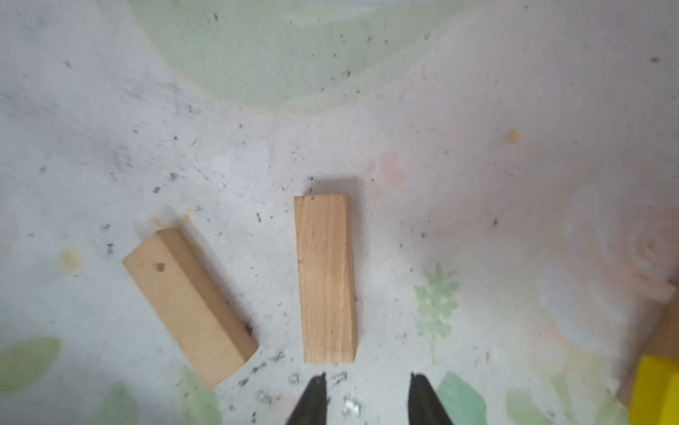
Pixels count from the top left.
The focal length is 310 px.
Which of the surface at (391, 280) or the surface at (99, 210) is the shorter distance from the camera?
surface at (391, 280)
So how far away from us is the surface at (159, 337) in this picture (centimeters)? Digits only.
17.9
Could you estimate how far the surface at (452, 315) is from the camera (centimeters)? Digits only.
15.0
How far does the camera sit from the surface at (424, 292) (centimeters)? Digits only.
15.2
Given 30 cm, is the surface at (292, 182) nearer the camera than that? (yes/no)
yes
please estimate depth for the surface at (240, 371)
Answer in centimeters. Digits only.
17.1
